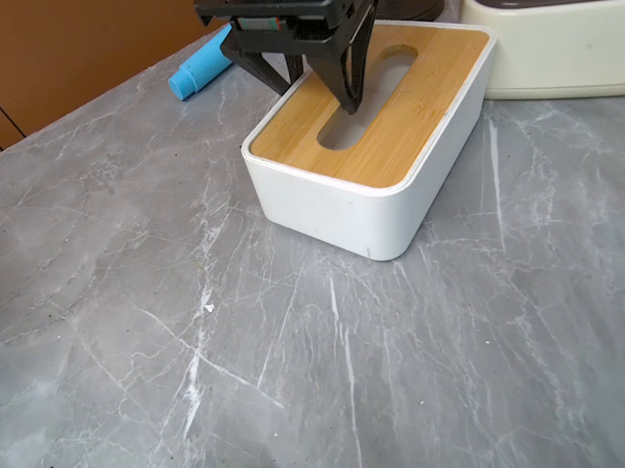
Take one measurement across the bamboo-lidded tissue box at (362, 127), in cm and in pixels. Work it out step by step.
True size ~ 18.7 cm
Edge pixels: (305, 233), (420, 23)
Size in pixels = sqrt((420 - 305)**2 + (233 - 23)**2) = 239 px
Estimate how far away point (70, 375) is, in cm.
27.2
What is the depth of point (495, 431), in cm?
19.3
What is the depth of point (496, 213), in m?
0.265
